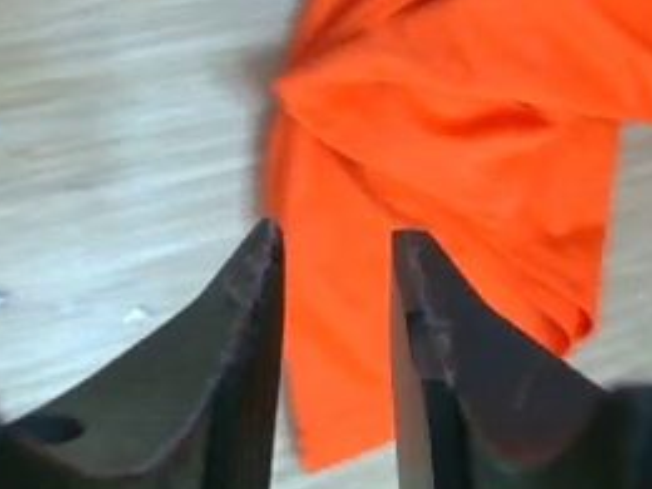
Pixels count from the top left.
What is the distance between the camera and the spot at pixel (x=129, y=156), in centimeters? Around 31.8 cm
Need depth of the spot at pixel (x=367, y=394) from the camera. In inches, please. Around 14.0 in
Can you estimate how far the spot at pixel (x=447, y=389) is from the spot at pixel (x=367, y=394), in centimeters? Around 27.2 cm
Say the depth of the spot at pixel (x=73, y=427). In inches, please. Around 3.0 in
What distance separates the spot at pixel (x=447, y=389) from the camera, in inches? Around 3.5 in
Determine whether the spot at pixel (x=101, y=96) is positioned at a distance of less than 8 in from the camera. No
